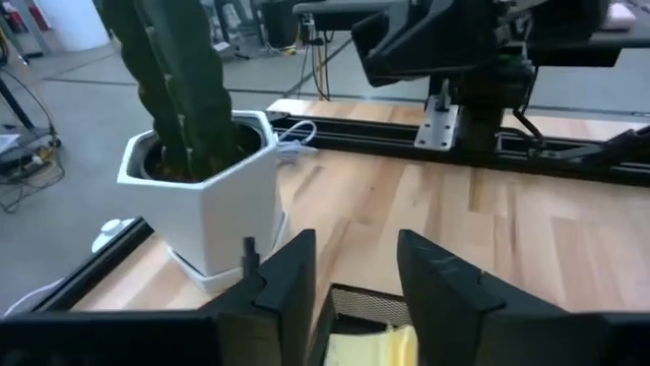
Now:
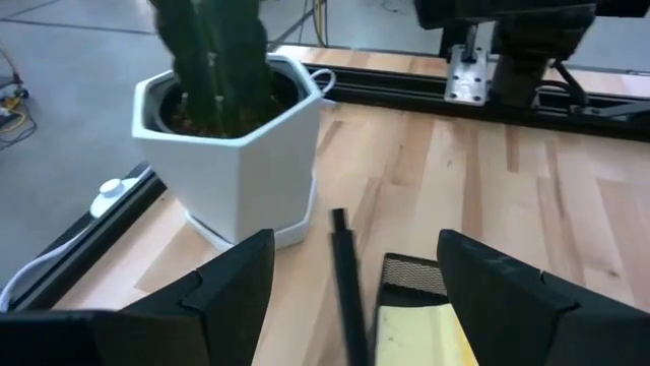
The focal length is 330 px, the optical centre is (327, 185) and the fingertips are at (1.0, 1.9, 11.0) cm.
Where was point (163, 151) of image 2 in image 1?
[140, 195]
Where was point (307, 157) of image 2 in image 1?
[268, 198]
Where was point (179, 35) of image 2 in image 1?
[156, 101]
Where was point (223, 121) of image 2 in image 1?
[193, 168]
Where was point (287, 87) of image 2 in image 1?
[255, 139]
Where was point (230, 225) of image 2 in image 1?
[201, 259]
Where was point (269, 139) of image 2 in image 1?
[229, 183]
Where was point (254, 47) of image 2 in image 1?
[220, 108]
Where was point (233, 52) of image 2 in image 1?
[202, 113]
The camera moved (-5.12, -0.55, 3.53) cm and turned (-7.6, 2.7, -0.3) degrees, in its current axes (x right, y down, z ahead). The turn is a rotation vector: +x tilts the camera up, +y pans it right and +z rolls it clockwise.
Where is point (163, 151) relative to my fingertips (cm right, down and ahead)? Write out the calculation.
Match in image 1: (140, 195)
Lens distortion: small
Without the rotation = (140, 195) rotated by (7.6, -2.7, 0.3) degrees = (118, 150)
Parallax in x = 118 - 163 = -45 px
Pixels from centre = 118 - 327 = -209 px
Depth = (focal length * move right - pixels from centre * move ahead) / parallax = (330 * (-5.12) - (-209) * 3.53) / (-45) = (-1689.6 - (-737.77)) / (-45) = -951.83 / (-45) = 21.2 cm
Right of the camera ≈ -10.7 cm
Down from the camera ≈ -2.2 cm
Offset = (right, down, depth) - fingertips = (-10.7, -2.2, 21.2) - (1.0, 1.9, 11.0) = (-11.7, -4.1, 10.2) cm
Would the fingertips close on that exact spot? no
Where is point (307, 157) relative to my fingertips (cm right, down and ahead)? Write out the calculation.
Match in image 1: (268, 198)
Lens distortion: small
Without the rotation = (268, 198) rotated by (7.6, -2.7, 0.3) degrees = (252, 154)
Parallax in x = 252 - 307 = -55 px
Pixels from centre = 252 - 327 = -75 px
Depth = (focal length * move right - pixels from centre * move ahead) / parallax = (330 * (-5.12) - (-75) * 3.53) / (-55) = (-1689.6 - (-264.75)) / (-55) = -1424.85 / (-55) = 25.9 cm
Right of the camera = (x - centre x) * depth / focal length = (307 - 327) * 25.9 / 330 = -1.6 cm
Down from the camera = (y - centre y) * depth / focal length = (157 - 185) * 25.9 / 330 = -2.2 cm
Offset = (right, down, depth) - fingertips = (-1.6, -2.2, 25.9) - (1.0, 1.9, 11.0) = (-2.6, -4.1, 14.9) cm
Would the fingertips close on that exact spot? no
